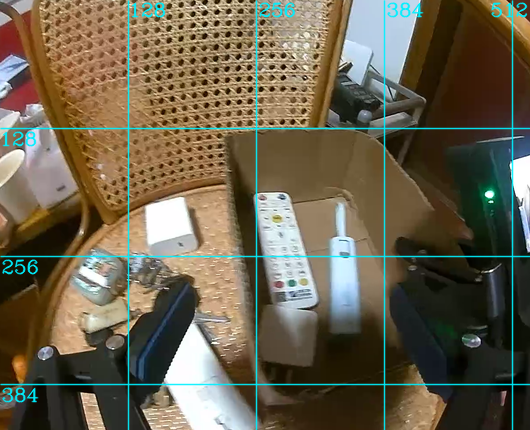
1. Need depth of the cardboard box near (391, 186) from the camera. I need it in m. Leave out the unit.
0.258
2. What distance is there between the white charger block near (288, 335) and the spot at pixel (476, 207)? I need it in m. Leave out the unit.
0.168
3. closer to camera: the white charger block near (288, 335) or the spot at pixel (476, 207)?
spot at pixel (476, 207)
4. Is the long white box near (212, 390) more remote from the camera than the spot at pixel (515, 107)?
no
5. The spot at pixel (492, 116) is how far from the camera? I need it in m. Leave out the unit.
0.676
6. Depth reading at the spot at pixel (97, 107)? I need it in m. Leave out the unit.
0.262
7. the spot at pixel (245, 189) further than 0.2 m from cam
yes
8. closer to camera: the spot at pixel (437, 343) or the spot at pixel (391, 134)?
spot at pixel (437, 343)
